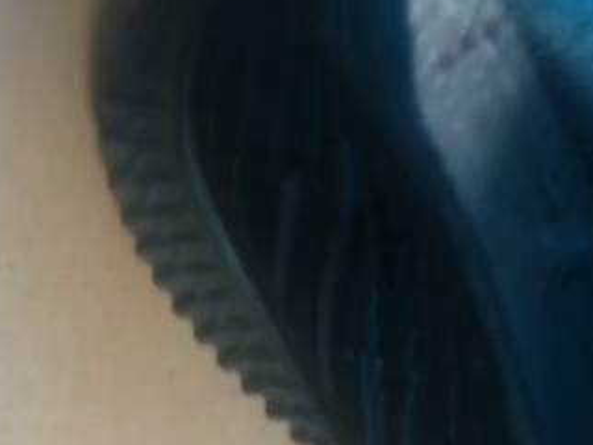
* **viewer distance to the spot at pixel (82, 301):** 8.2 inches
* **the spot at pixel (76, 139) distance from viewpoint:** 8.3 inches
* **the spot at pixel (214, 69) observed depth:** 8.5 inches
